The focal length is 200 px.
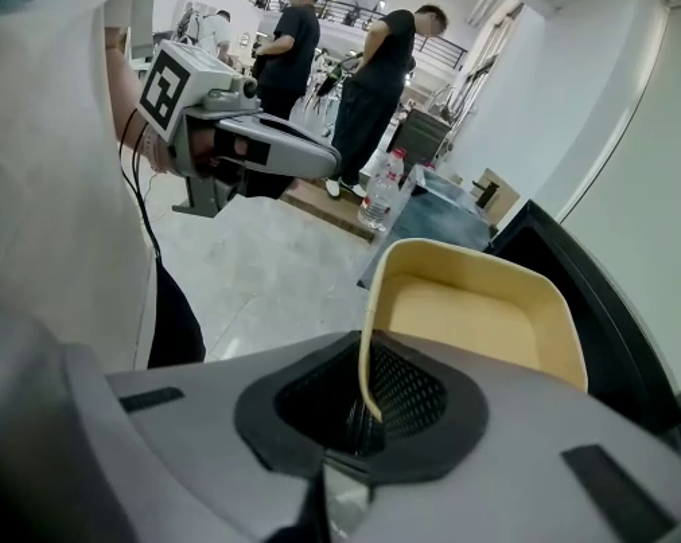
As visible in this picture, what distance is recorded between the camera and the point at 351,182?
1.67 metres

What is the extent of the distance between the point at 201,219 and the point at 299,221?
0.72 meters

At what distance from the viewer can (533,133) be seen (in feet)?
2.19

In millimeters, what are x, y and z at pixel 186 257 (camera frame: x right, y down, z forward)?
(-918, -52, 1089)

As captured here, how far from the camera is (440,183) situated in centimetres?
111.0

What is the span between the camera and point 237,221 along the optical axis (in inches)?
54.26

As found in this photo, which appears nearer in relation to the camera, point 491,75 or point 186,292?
point 186,292

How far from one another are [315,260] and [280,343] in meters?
0.60

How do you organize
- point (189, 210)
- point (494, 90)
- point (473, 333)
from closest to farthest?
point (473, 333) < point (189, 210) < point (494, 90)

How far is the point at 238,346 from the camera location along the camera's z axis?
94.0 cm

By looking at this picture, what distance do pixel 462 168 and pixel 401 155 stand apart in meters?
0.64

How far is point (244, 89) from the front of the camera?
139 mm

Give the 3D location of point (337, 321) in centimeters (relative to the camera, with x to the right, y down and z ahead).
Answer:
(-2.2, 29.1, 117.9)

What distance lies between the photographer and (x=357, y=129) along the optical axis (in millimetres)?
1220

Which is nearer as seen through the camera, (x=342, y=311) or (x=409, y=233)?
(x=409, y=233)

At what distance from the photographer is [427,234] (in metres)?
0.96

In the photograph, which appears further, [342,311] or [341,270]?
[341,270]

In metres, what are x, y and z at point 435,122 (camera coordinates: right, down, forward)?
(0.918, -1.460, 1.527)

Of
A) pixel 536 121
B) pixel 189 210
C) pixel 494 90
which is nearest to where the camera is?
pixel 189 210

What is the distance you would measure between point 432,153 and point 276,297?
1954 mm

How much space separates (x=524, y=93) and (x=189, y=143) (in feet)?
6.42

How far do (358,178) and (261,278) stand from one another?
1.17m

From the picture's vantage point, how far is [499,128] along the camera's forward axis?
1037 mm
